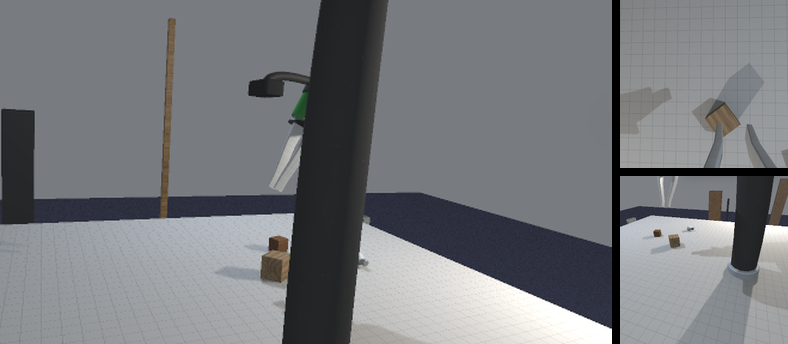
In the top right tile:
Prompt: Which is nearer in depth, the block seen at (723,118) or the point at (734,30)?
Response: The block seen at (723,118).

Prompt: What's the depth to the point at (693,37)?
Response: 11.8 in.

Prompt: The point at (628,93) is how far from the camera?
Response: 12.1 in.

Prompt: the depth at the point at (769,70)?
Response: 11.2 in.

Prompt: Work out how far the point at (714,36) is from the camera's viewpoint.
Response: 11.6 in.

Prompt: I want to know how far the point at (634,61) is from the block seen at (723,118).
Response: 7.4 in.

